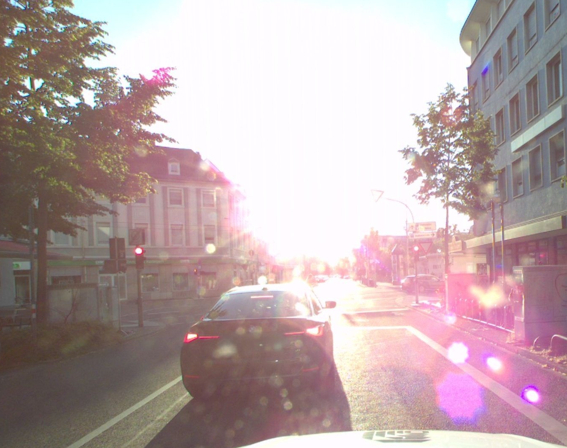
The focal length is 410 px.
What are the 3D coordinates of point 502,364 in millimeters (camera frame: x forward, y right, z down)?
(6108, 3692, 2324)

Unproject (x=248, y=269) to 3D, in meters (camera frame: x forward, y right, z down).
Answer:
(52.35, -3.66, 5.50)

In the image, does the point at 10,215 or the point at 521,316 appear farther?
the point at 10,215

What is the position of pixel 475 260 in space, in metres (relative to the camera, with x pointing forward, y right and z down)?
(53.40, 27.04, 4.81)

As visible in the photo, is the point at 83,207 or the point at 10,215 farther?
the point at 83,207

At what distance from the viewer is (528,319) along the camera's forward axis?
759 cm

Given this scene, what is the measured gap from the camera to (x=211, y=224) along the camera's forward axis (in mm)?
44149

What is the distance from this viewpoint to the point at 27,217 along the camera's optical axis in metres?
13.2

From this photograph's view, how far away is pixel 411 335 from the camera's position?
391 inches

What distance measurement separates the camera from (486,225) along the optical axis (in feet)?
71.9

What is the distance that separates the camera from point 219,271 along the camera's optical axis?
43.7 m

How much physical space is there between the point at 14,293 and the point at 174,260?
2561 cm

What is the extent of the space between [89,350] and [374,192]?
1471 centimetres

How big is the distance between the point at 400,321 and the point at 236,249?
35.4m

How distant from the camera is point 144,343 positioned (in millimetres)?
12177

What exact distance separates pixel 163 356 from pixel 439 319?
860 centimetres

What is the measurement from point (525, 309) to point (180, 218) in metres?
38.5

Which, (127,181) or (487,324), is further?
(127,181)

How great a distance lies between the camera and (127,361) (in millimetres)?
9393

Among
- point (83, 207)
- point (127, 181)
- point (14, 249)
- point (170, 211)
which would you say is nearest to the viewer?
point (127, 181)

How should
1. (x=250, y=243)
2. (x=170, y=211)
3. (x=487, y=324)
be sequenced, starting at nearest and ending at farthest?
(x=487, y=324), (x=170, y=211), (x=250, y=243)

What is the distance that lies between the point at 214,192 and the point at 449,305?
33535 mm

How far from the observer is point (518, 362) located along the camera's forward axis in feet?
20.2
